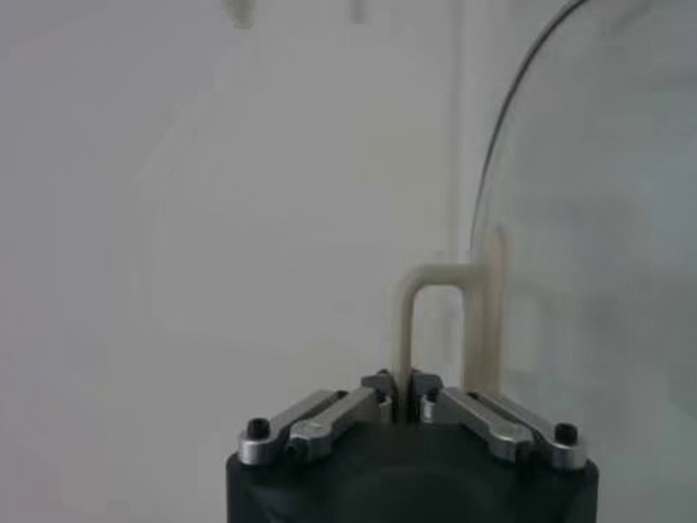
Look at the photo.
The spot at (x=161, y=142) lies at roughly 0.541 m from the camera.
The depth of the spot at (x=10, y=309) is 0.575 m.
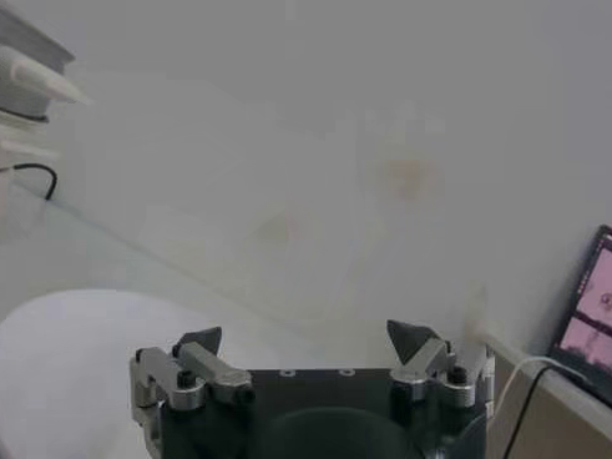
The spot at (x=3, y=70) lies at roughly 0.311 m from the camera.
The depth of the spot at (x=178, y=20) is 0.672 m.
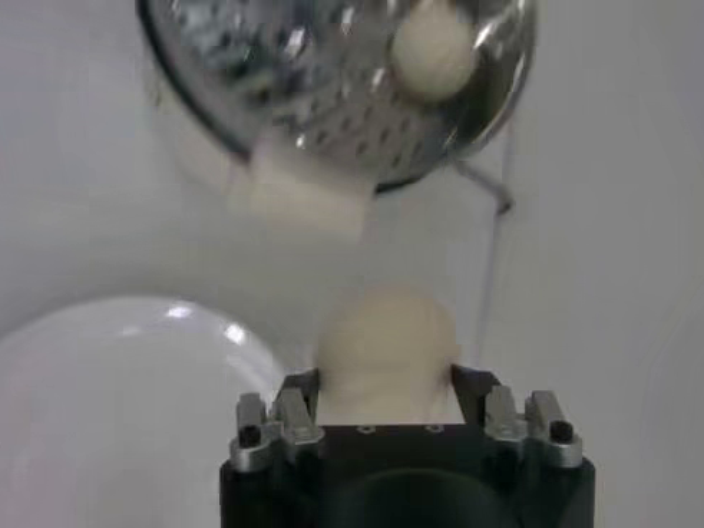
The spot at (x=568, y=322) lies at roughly 0.571 m from the camera.
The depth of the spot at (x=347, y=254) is 0.530 m.
